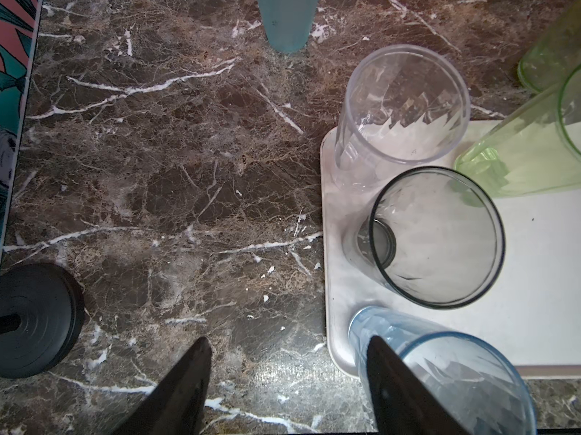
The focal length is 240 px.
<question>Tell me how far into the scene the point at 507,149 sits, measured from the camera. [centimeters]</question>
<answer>about 21 centimeters</answer>
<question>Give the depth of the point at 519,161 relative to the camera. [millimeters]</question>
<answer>about 200 millimeters</answer>
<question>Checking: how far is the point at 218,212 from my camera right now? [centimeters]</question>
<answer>about 30 centimeters</answer>
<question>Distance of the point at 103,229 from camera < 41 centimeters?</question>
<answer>yes</answer>
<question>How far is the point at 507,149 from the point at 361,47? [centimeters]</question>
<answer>about 22 centimeters</answer>
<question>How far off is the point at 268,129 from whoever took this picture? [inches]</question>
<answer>about 12 inches</answer>
